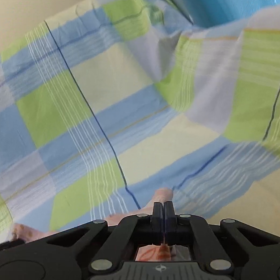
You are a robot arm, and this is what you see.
> Find the distance between the garment near (163, 193) and the camera. In inches, please. No need to be exact. Answer in JSON.
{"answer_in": 6}
> Please tell me whether the spot at (264, 131) or the spot at (25, 196) is farther from the camera. Answer in JSON.
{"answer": "spot at (25, 196)"}
> Tell me the depth offset from the spot at (127, 183) to the spot at (8, 114). In inches, please. No need to be exact. Answer in JSON.
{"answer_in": 5}
> Check whether the spot at (217, 170) lies at a greater depth than the spot at (185, 114). Answer in JSON.
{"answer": false}
> 20 inches — is the spot at (251, 134) closer than that to the camera? Answer in JSON.
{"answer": true}
